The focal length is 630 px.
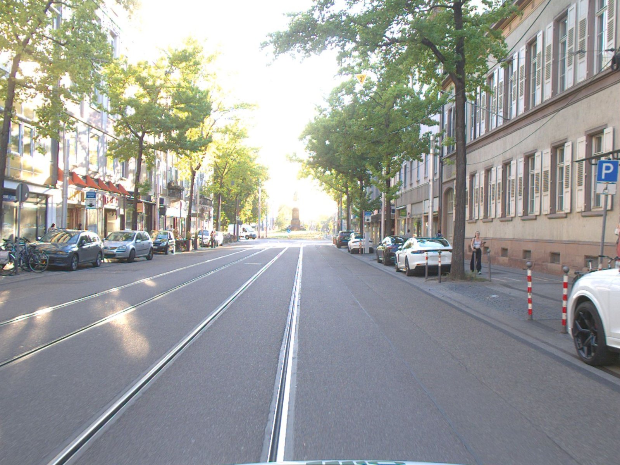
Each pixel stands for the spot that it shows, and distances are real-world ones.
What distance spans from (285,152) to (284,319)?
60.1 m

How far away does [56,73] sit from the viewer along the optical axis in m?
21.2

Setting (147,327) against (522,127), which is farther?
(522,127)

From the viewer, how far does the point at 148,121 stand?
34156 millimetres

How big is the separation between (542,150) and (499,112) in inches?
225

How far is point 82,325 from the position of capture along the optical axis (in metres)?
9.82

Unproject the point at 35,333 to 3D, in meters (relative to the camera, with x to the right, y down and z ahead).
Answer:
(-3.95, 1.38, 9.08)

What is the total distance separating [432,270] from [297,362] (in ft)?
53.1

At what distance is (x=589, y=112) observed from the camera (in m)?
20.2

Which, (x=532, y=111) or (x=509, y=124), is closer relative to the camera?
(x=532, y=111)

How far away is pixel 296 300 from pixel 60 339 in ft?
20.5

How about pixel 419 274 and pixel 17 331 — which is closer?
pixel 17 331

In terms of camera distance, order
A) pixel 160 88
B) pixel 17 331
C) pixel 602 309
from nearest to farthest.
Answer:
pixel 602 309 < pixel 17 331 < pixel 160 88

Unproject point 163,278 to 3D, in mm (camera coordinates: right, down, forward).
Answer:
(-4506, 1337, 19372)

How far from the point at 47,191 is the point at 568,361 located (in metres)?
30.6

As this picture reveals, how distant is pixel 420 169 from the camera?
51.0 meters

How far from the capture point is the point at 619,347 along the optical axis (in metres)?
7.38

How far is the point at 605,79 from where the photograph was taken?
19229 millimetres

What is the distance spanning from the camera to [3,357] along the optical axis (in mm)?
7495

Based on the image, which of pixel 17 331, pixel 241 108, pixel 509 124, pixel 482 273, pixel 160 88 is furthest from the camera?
pixel 241 108

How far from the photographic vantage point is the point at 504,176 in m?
29.0

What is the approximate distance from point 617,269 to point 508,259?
2085 cm

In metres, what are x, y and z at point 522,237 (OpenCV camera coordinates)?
(9.01, 0.20, 26.36)
